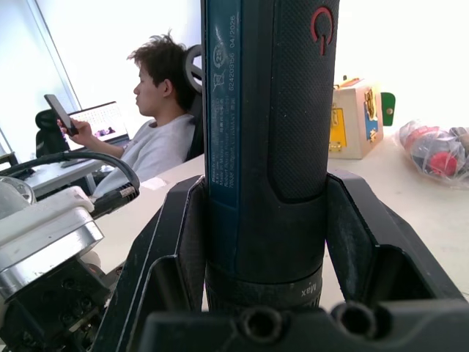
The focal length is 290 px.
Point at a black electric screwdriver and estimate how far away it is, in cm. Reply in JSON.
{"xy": [269, 49], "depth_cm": 6.6}
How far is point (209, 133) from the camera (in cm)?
7.9
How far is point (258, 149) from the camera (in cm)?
7.2
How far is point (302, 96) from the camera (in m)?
0.07
